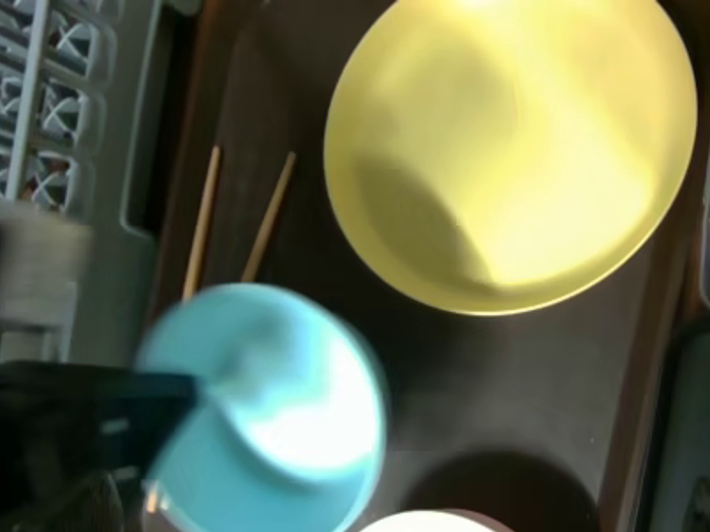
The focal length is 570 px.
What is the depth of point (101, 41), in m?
0.330
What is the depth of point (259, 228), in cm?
35.5
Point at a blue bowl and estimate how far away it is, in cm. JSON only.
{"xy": [265, 474], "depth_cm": 29.8}
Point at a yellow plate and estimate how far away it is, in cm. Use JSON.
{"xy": [511, 124], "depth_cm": 30.0}
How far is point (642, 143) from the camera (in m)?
0.275
